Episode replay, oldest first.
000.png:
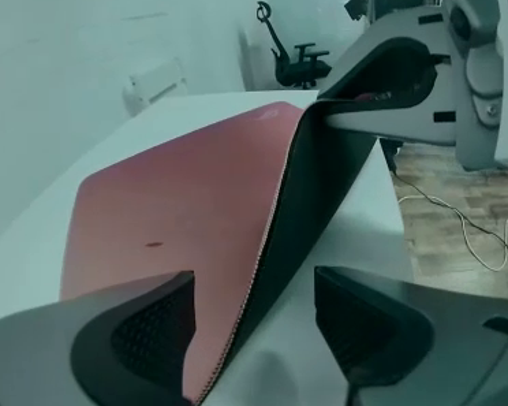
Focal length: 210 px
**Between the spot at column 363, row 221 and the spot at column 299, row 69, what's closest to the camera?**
The spot at column 363, row 221.

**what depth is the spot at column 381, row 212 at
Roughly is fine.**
0.18 m.

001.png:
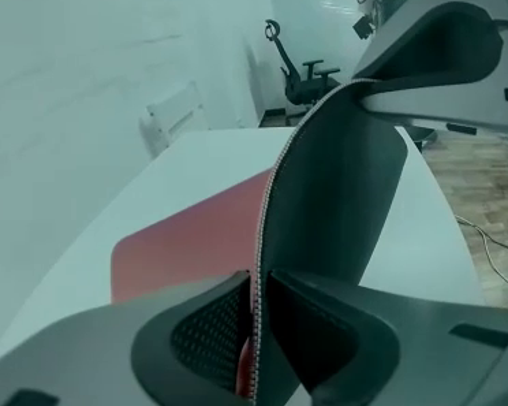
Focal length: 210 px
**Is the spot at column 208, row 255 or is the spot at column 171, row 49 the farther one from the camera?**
The spot at column 171, row 49.

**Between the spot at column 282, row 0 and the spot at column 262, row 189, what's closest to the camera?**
The spot at column 262, row 189.

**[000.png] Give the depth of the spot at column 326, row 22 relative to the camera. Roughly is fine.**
1.67 m.

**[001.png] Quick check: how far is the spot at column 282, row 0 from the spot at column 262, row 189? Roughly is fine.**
2.45 m.

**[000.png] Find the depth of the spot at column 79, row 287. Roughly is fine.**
0.17 m.

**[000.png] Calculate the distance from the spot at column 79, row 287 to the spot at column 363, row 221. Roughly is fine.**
0.29 m.

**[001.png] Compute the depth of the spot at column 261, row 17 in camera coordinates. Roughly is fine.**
1.68 m.

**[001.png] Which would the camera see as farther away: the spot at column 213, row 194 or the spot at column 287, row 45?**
The spot at column 287, row 45.

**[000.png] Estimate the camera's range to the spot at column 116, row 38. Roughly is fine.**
0.52 m.

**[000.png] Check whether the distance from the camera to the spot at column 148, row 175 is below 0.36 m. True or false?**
True.

